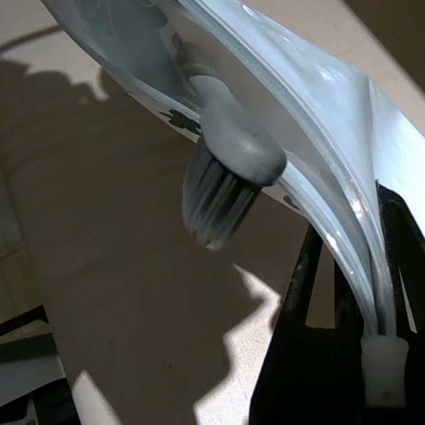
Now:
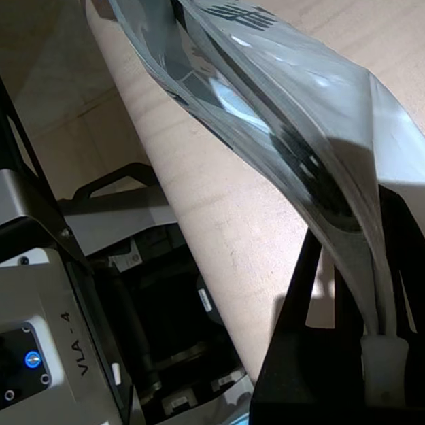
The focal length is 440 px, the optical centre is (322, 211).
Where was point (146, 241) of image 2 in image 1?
[49, 399]
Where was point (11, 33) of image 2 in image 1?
out of view
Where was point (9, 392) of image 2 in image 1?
out of view
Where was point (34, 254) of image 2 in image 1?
out of view
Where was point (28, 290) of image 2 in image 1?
out of view
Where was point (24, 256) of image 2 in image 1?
out of view
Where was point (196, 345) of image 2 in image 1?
out of view
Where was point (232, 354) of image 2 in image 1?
out of view
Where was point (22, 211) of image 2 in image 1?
out of view
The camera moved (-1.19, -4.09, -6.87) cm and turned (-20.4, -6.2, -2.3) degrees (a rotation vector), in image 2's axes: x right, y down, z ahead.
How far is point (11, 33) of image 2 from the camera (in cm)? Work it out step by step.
In image 1: out of view, so can't triangulate
Depth by eye ≈ 114.3 cm
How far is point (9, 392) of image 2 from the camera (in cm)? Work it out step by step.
In image 1: out of view, so can't triangulate
Depth by eye ≈ 42.0 cm
